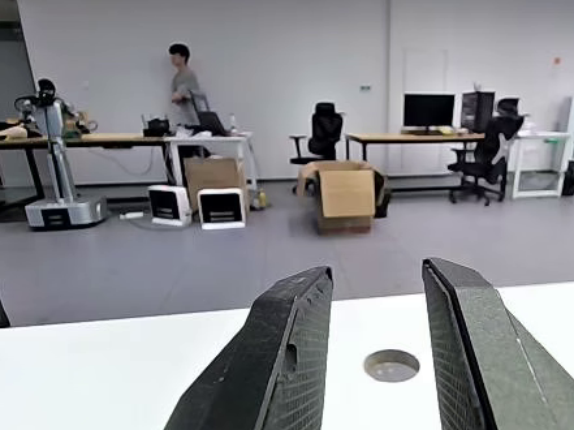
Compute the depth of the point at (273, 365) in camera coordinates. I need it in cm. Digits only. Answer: 6.0
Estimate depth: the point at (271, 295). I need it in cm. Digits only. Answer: 7.7
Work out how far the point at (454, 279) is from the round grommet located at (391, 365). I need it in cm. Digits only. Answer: 33.1
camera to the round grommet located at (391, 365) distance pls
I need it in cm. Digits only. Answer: 36.7
